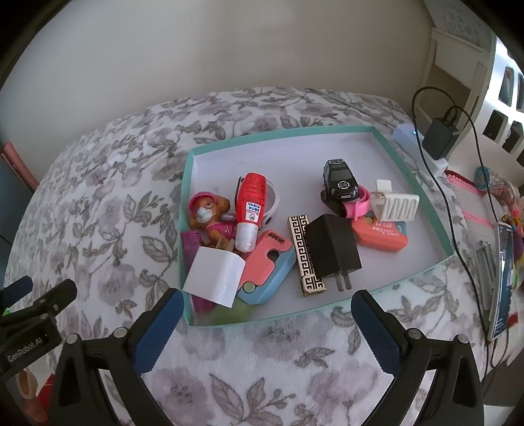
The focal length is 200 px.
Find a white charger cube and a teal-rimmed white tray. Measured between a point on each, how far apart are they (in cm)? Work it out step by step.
White charger cube: pixel (215, 279), depth ≈ 14.5 cm
Teal-rimmed white tray: pixel (416, 183), depth ≈ 20.3 cm
Gap across the image ≈ 25.3 cm
Depth gap = 20.3 − 14.5 = 5.8 cm
Straight-line distance = √(gap across the image² + depth gap²) = √(25.3² + 5.8²) = 26.0 cm
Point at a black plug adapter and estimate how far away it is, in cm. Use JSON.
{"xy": [332, 248], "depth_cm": 15.7}
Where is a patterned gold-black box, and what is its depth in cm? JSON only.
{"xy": [306, 252], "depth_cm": 18.2}
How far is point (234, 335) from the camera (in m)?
0.167
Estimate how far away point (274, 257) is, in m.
0.185
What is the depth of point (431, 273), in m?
0.174
